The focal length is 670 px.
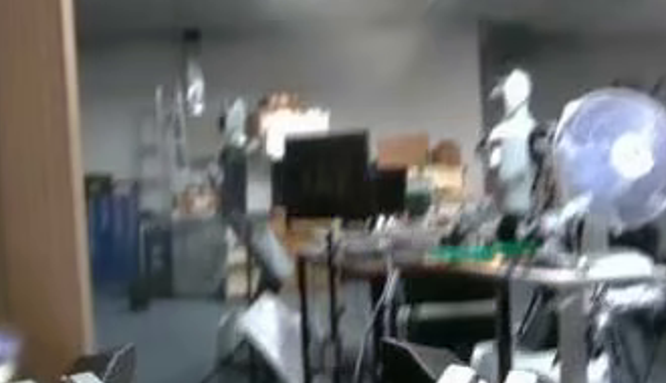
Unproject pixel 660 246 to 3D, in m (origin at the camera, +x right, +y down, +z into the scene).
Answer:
(1.010, 0.176, 2.244)

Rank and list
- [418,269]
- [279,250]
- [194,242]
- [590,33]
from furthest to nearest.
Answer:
[590,33], [194,242], [279,250], [418,269]

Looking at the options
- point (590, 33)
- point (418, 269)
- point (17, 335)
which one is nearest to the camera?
point (17, 335)

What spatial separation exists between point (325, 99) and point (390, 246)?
475.7 cm

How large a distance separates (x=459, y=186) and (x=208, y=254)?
2.574m

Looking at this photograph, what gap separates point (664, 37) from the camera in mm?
7377

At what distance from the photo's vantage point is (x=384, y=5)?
7.511 metres

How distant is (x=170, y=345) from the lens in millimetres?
4289

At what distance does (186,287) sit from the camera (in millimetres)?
6146

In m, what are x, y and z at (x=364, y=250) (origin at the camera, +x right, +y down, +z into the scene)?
(0.118, 0.249, 2.826)

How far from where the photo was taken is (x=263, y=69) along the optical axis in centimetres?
753.8

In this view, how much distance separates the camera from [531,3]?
24.403 feet

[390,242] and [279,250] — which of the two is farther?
[279,250]

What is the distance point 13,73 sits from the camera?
4.032 feet

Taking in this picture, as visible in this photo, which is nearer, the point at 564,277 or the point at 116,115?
the point at 564,277

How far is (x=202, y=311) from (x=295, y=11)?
12.128ft

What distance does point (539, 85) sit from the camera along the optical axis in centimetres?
751.5

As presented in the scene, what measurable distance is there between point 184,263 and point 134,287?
1.725ft

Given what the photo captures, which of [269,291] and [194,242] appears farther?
[194,242]

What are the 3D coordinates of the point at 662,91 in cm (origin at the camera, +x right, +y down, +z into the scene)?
(332.5, -101.4, 738.3)

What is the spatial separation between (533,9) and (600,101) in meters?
6.010

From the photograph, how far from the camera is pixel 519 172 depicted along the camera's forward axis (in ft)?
9.796

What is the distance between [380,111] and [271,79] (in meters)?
1.271
